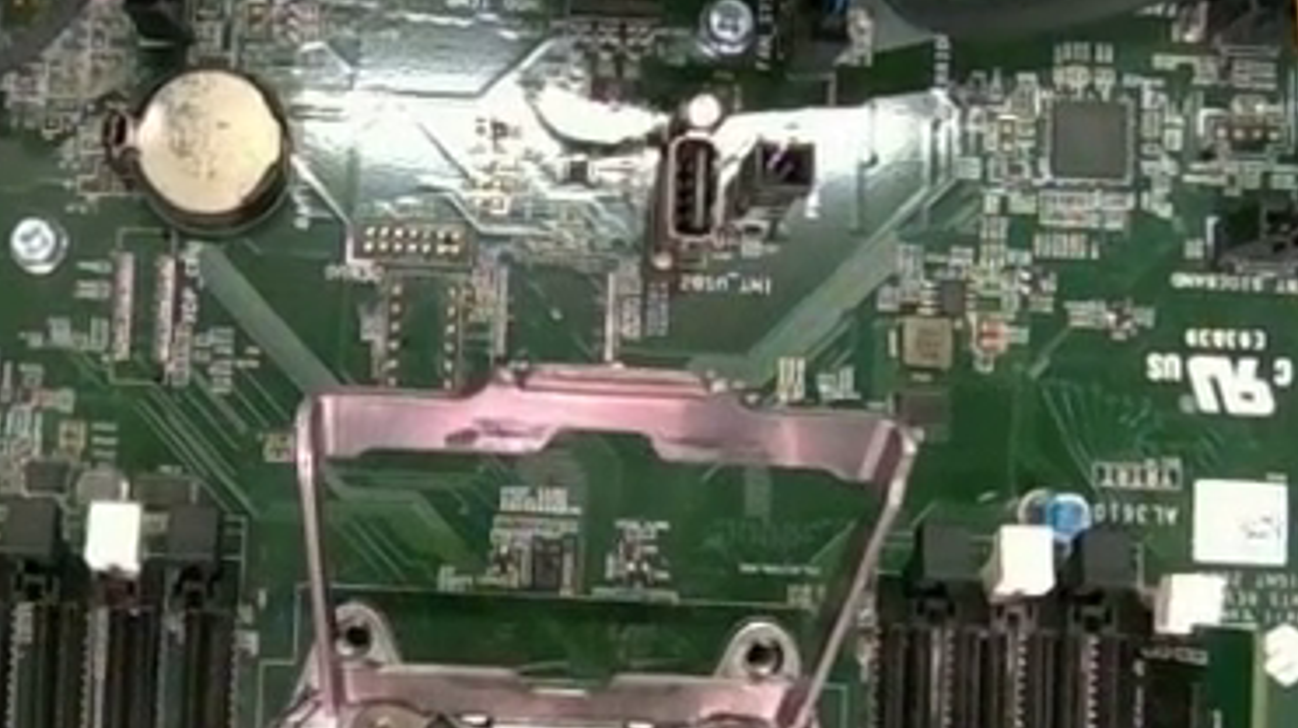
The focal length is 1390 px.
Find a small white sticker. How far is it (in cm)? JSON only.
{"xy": [1236, 516], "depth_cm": 19.3}
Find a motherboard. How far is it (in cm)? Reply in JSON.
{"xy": [439, 323], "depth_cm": 19.3}
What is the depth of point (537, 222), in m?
0.19
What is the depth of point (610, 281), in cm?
19.4
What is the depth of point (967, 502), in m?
0.19
